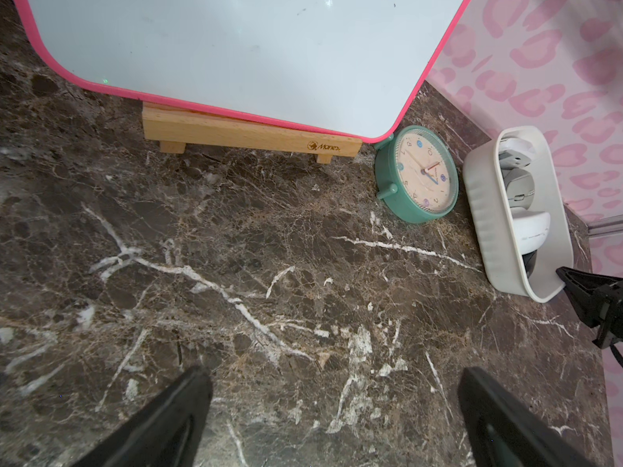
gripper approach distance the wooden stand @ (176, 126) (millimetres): 145
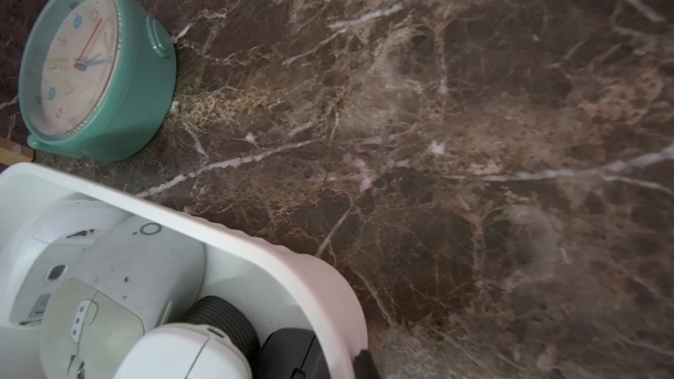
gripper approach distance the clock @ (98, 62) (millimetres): 149
